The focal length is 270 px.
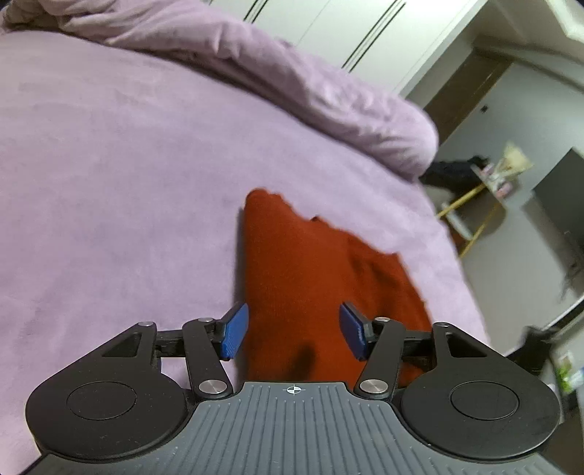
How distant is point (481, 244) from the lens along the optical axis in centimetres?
174.1

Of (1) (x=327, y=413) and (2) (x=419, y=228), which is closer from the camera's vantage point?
(1) (x=327, y=413)

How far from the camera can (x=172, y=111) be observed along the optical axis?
39.7 centimetres

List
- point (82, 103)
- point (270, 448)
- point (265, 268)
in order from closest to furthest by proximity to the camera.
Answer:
point (270, 448), point (265, 268), point (82, 103)

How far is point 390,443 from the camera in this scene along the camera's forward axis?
0.042m

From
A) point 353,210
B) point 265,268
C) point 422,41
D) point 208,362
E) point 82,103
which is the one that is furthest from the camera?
point 422,41

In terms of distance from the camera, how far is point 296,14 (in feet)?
4.531

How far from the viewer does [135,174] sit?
0.275 metres

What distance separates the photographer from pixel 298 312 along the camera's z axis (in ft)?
0.708

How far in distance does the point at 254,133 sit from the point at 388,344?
1.569ft

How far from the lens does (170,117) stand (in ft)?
1.257

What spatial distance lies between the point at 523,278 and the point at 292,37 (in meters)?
2.278

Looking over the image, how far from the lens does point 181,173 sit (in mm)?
317

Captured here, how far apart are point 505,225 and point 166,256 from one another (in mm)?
2185

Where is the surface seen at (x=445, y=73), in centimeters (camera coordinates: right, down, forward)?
(206.6, -226.3, 268.9)

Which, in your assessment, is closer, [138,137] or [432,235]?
[138,137]

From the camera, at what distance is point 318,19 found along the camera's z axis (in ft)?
4.600

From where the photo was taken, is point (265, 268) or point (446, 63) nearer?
point (265, 268)

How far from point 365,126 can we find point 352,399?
0.774m

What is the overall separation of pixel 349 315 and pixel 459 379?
7.0 centimetres

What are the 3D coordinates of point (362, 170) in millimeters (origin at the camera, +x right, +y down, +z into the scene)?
(176, -181, 648)

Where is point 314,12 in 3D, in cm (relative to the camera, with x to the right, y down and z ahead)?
(15.7, -158.3, 136.4)

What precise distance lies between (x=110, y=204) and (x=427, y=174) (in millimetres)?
2298
